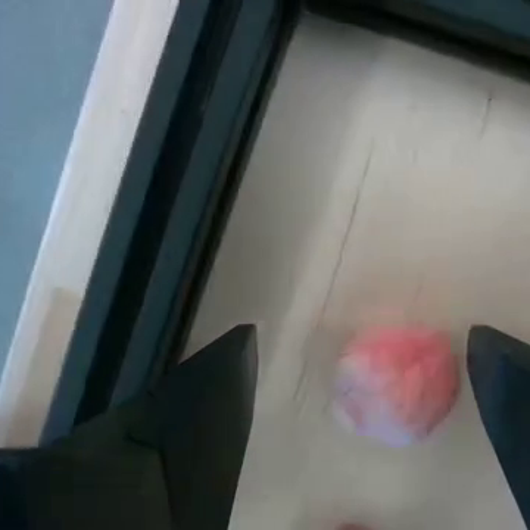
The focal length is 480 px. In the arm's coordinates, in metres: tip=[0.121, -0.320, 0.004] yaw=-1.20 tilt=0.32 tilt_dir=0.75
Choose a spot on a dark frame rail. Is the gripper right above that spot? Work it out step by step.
Dark frame rail: pixel (178, 177)
Spot straight below the gripper: (379, 338)
Gap right in the image ≈ -0.042 m
Gap up in the image ≈ 0.037 m
Image right, in the arm's axes = (cos(yaw), sin(yaw)) = (cos(-1.20), sin(-1.20)) = (0.362, -0.932)
Image up, in the arm's axes = (-sin(yaw), cos(yaw)) = (0.932, 0.362)
Move = gap right · image right + gap up · image up = -0.042 · (0.362, -0.932) + 0.037 · (0.932, 0.362) = (0.019, 0.053) m
Goal = tip + move = (0.121, -0.320) + (0.019, 0.053) = (0.140, -0.267) m
Length of the move = √(0.019² + 0.053²) = 0.056 m
Lined up (within 0.02 m)? 0.056 ≥ 0.02, so no
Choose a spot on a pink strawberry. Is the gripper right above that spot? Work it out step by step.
Pink strawberry: pixel (399, 382)
Spot straight below the gripper: (379, 338)
Gap right in the image ≈ 0.005 m
Gap up in the image ≈ -0.009 m
Image right, in the arm's axes = (cos(yaw), sin(yaw)) = (cos(-1.20), sin(-1.20)) = (0.362, -0.932)
Image up, in the arm's axes = (-sin(yaw), cos(yaw)) = (0.932, 0.362)
Move = gap right · image right + gap up · image up = 0.005 · (0.362, -0.932) + (-0.009) · (0.932, 0.362) = (-0.007, -0.008) m
Goal = tip + move = (0.121, -0.320) + (-0.007, -0.008) = (0.114, -0.328) m
Length of the move = √((-0.007)² + (-0.008)²) = 0.011 m
Lined up (within 0.02 m)? 0.011 < 0.02, so yes
